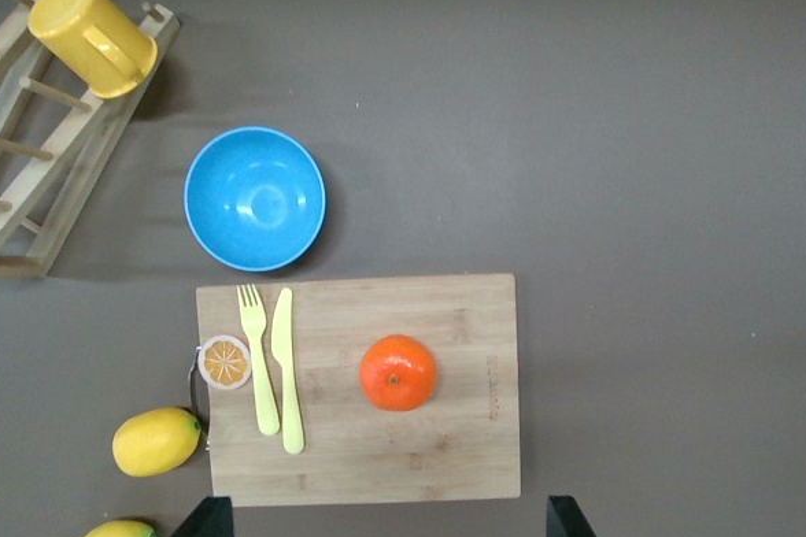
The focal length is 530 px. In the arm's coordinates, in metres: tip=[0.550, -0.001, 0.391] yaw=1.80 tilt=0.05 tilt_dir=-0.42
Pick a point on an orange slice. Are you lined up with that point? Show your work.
Orange slice: pixel (224, 356)
Spot straight below the gripper: (427, 319)
Offset right in the picture ≈ -0.210 m
Offset up in the picture ≈ -0.034 m
Picture right, in the arm's axes = (cos(yaw), sin(yaw)) = (cos(1.80), sin(1.80)) = (-0.227, 0.974)
Picture up, in the arm's axes = (-sin(yaw), cos(yaw)) = (-0.974, -0.227)
Move = offset right · picture right + offset up · picture up = -0.210 · (-0.227, 0.974) + (-0.034) · (-0.974, -0.227) = (0.081, -0.197) m
Target = tip + move = (0.550, -0.001) + (0.081, -0.197) = (0.631, -0.198) m
Length of the move = √(0.081² + (-0.197)²) = 0.213 m
Lined up (within 0.02 m)? 0.213 ≥ 0.02, so no
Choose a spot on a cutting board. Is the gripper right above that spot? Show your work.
Cutting board: pixel (450, 448)
Spot straight below the gripper: (427, 319)
Offset right in the picture ≈ 0.022 m
Offset up in the picture ≈ -0.136 m
Picture right, in the arm's axes = (cos(yaw), sin(yaw)) = (cos(1.80), sin(1.80)) = (-0.227, 0.974)
Picture up, in the arm's axes = (-sin(yaw), cos(yaw)) = (-0.974, -0.227)
Move = offset right · picture right + offset up · picture up = 0.022 · (-0.227, 0.974) + (-0.136) · (-0.974, -0.227) = (0.127, 0.052) m
Target = tip + move = (0.550, -0.001) + (0.127, 0.052) = (0.677, 0.051) m
Length of the move = √(0.127² + 0.052²) = 0.137 m
Lined up (within 0.02 m)? 0.137 ≥ 0.02, so no
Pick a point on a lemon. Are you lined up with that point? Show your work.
Lemon: pixel (154, 441)
Spot straight below the gripper: (427, 319)
Offset right in the picture ≈ -0.271 m
Offset up in the picture ≈ -0.111 m
Picture right, in the arm's axes = (cos(yaw), sin(yaw)) = (cos(1.80), sin(1.80)) = (-0.227, 0.974)
Picture up, in the arm's axes = (-sin(yaw), cos(yaw)) = (-0.974, -0.227)
Move = offset right · picture right + offset up · picture up = -0.271 · (-0.227, 0.974) + (-0.111) · (-0.974, -0.227) = (0.170, -0.239) m
Target = tip + move = (0.550, -0.001) + (0.170, -0.239) = (0.720, -0.240) m
Length of the move = √(0.170² + (-0.239)²) = 0.293 m
Lined up (within 0.02 m)? 0.293 ≥ 0.02, so no
